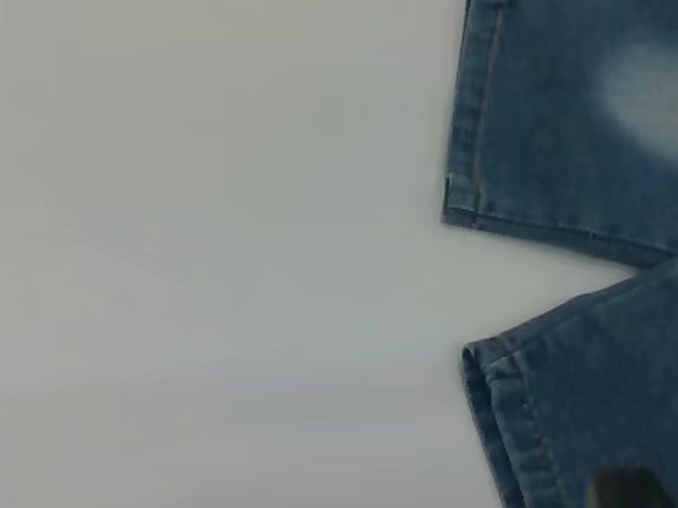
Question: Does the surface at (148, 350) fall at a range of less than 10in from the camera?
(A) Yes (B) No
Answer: B

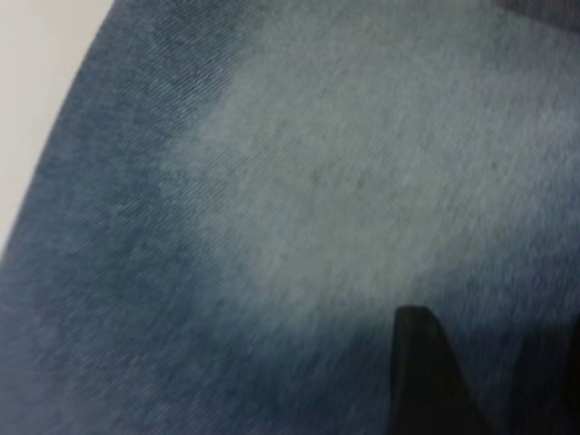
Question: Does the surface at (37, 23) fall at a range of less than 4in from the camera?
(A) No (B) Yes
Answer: A

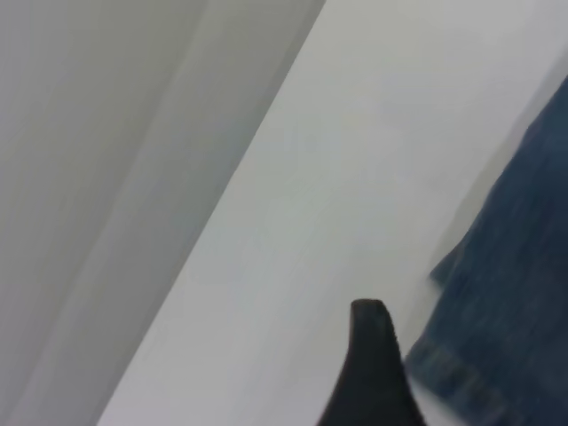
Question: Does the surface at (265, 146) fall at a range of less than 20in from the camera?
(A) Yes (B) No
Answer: A

